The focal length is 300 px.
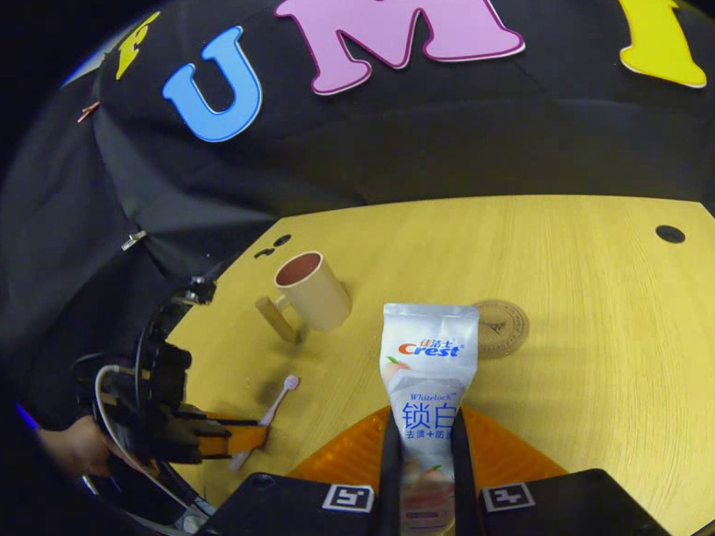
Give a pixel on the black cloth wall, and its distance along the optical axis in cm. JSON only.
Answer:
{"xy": [422, 147], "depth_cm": 49.2}

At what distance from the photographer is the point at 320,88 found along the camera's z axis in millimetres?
433

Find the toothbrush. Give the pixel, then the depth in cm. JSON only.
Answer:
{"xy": [269, 416], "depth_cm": 32.2}

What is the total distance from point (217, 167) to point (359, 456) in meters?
0.866

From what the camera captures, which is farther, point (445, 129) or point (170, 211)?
point (170, 211)

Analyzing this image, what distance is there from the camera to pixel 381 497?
0.063 m

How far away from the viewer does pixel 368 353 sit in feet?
1.166

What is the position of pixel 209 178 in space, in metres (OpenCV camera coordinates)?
(-0.460, -0.306, 0.776)

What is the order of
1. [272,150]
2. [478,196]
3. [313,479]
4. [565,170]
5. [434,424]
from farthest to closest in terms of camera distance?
[272,150]
[478,196]
[565,170]
[434,424]
[313,479]

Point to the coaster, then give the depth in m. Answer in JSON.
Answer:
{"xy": [500, 327], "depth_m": 0.301}

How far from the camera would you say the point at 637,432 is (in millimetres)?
125

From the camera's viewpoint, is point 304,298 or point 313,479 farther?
point 304,298

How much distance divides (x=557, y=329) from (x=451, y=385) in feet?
0.774

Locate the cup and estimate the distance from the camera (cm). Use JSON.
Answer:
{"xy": [312, 292], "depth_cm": 37.3}

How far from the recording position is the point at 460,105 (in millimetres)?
389

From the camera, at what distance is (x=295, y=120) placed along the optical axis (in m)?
0.520

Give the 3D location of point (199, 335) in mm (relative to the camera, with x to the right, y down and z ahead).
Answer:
(-351, 156, 560)

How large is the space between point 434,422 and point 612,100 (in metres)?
0.529

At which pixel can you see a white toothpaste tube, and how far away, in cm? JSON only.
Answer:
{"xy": [426, 376], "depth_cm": 11.3}

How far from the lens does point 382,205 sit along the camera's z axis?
0.680 m

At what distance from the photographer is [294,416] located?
31.4cm

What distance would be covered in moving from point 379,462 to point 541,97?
51.7 centimetres
